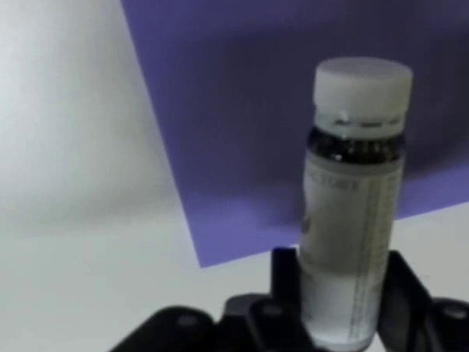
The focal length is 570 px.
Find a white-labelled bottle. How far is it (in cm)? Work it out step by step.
Location: (355, 196)
Opposite edges: (304, 201), (395, 211)
Apparent size = √((395 − 304)² + (211 − 201)²) = 92 px
Real size ≈ 2.4 cm
Depth = focal length × real size ÷ apparent size = 570 × 2.4 ÷ 92 = 14.9 cm
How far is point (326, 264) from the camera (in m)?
0.15
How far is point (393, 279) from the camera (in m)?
0.15
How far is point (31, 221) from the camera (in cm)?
19.5
